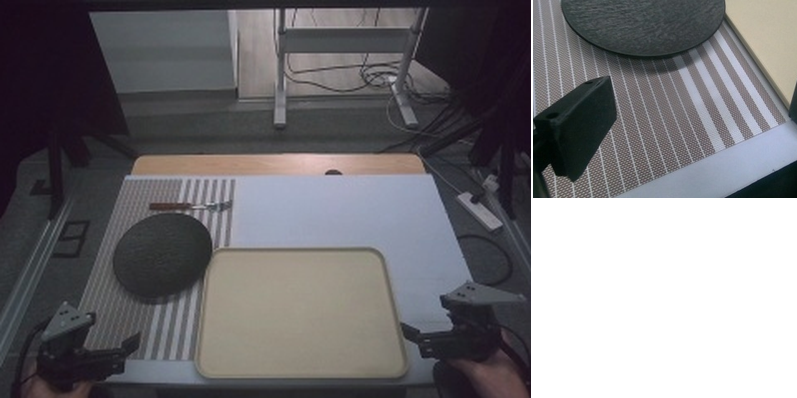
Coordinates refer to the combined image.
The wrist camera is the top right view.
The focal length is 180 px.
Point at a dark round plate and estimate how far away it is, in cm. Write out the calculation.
Position in the image: (644, 21)
Edges: (572, 28), (718, 28)
Apparent span = 718 − 572 = 146 px
Real span ≈ 16.7 cm
Distance = focal length × real span ÷ apparent span = 180 × 16.7 ÷ 146 = 20.6 cm
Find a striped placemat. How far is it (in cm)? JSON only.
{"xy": [681, 120], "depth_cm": 18.6}
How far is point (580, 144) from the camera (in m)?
0.065
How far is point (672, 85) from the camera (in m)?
0.203
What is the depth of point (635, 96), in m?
0.192
